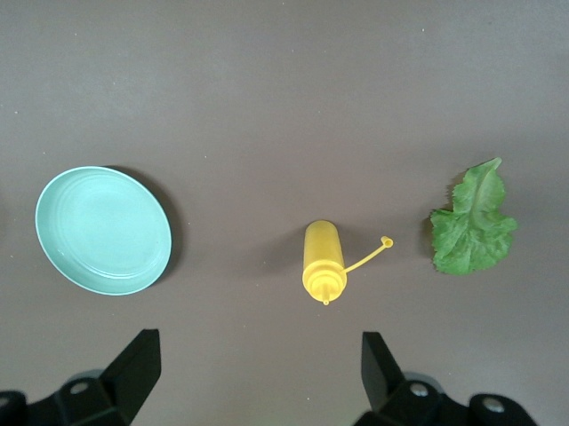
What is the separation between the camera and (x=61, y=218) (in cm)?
50.3

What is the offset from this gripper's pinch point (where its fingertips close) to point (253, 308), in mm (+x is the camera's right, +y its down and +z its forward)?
(-41, 89, 381)

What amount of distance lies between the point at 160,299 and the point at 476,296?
19.32 inches

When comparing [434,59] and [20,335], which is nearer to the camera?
[434,59]

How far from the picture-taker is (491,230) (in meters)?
0.465

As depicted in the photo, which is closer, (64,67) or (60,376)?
(64,67)

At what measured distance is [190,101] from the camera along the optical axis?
1.483 ft

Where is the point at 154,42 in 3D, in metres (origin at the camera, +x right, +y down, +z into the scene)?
(-0.168, -0.219, 0.432)

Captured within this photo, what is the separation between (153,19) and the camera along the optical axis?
424 millimetres

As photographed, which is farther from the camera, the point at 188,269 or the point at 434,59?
the point at 188,269

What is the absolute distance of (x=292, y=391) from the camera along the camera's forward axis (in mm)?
593

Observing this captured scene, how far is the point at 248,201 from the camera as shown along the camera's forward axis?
48.9 cm

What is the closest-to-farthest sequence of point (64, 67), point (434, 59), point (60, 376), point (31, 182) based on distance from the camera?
point (434, 59)
point (64, 67)
point (31, 182)
point (60, 376)

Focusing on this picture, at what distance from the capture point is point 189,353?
57.9 centimetres

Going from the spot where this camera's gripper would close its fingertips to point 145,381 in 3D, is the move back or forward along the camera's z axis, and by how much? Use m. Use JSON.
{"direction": "back", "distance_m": 0.030}

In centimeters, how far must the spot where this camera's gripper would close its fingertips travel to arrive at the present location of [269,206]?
33.5

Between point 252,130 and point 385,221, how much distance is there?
0.735ft

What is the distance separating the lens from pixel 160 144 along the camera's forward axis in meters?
0.471

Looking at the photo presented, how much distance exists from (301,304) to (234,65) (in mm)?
358

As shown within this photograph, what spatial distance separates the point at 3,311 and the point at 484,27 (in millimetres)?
829

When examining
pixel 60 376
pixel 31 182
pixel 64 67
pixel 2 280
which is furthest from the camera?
pixel 60 376

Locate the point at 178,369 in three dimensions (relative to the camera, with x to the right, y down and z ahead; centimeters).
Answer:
(-18.7, 26.9, 59.1)

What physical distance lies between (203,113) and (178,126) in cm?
3.9

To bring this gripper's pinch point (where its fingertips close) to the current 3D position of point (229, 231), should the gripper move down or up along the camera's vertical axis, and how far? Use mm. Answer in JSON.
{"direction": "up", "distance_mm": 35}

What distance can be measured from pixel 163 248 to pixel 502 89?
1.648 feet

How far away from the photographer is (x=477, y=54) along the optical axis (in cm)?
41.6

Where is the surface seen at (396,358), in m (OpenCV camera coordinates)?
(0.181, 0.237, 0.561)
